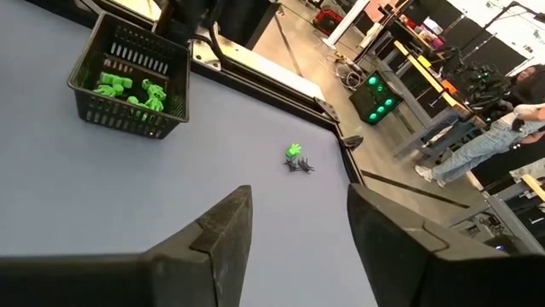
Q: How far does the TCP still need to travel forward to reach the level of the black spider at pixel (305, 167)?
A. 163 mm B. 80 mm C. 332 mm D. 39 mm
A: C
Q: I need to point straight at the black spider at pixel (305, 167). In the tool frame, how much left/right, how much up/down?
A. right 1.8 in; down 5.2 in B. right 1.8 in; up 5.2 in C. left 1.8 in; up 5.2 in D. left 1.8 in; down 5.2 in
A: A
